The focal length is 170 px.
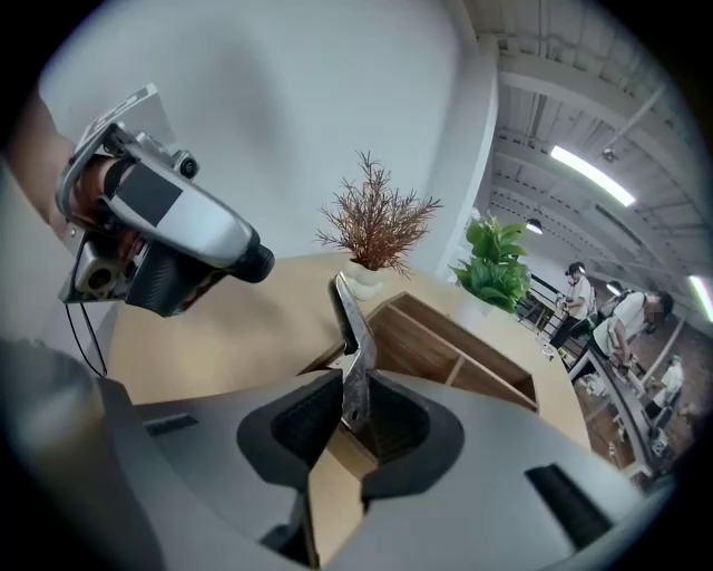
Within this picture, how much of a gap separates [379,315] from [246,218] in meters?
0.44

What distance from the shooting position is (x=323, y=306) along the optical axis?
356 millimetres

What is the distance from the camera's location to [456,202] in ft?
3.36

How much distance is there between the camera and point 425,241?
1218 millimetres

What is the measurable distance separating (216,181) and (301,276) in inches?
12.71

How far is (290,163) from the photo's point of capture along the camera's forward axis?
1.297ft

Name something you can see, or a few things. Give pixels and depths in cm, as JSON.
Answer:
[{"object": "box", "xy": [452, 355], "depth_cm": 13.6}, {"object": "green plant", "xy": [495, 264], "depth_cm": 31.8}]

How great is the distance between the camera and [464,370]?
0.13 metres

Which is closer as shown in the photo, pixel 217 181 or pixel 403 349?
pixel 403 349

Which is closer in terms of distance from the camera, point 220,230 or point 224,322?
point 220,230

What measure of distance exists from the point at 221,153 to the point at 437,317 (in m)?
0.53

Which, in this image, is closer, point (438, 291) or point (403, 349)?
point (403, 349)

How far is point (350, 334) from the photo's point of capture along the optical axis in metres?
0.14

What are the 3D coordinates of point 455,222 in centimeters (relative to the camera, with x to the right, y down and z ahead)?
(74.6, -47.6, 107.6)

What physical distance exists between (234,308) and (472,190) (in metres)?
1.64

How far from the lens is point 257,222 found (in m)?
0.42

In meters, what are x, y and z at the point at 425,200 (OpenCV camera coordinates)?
(0.527, -0.640, 1.097)

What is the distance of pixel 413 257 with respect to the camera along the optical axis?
1.29 meters
